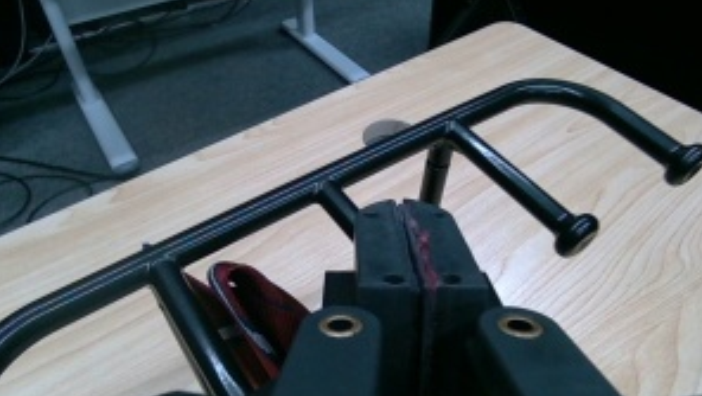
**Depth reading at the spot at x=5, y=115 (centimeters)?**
The camera depth at the spot at x=5, y=115 is 150.1 centimetres.

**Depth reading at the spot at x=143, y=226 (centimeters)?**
The camera depth at the spot at x=143, y=226 is 37.2 centimetres.

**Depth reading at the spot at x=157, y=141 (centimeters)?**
The camera depth at the spot at x=157, y=141 is 140.1 centimetres.

